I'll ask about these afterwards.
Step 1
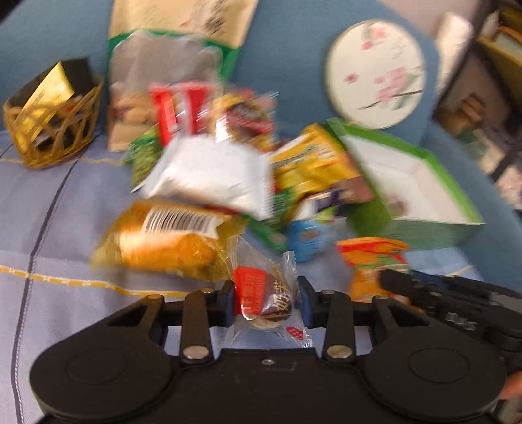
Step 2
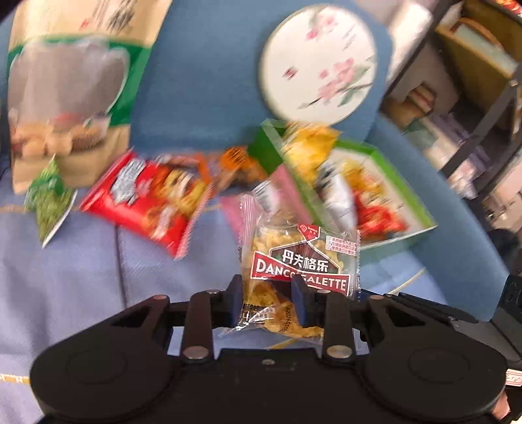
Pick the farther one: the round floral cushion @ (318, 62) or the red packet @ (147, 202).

the round floral cushion

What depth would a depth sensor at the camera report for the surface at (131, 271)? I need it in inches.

about 6.8 inches

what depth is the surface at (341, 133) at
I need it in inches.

about 16.1 inches

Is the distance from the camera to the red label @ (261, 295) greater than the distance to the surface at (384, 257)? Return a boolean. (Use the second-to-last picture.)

false

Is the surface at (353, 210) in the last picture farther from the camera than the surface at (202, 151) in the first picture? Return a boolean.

true

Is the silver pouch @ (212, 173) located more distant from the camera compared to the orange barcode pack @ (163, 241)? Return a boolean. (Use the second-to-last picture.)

true

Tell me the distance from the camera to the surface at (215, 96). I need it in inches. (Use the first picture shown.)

about 9.0 inches

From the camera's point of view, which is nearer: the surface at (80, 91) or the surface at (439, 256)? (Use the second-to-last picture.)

the surface at (80, 91)

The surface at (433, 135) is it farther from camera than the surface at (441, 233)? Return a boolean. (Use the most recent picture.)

true

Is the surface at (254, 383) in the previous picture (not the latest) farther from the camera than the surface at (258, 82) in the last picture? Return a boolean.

false

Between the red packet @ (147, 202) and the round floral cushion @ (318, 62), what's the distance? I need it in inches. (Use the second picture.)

about 11.1 inches

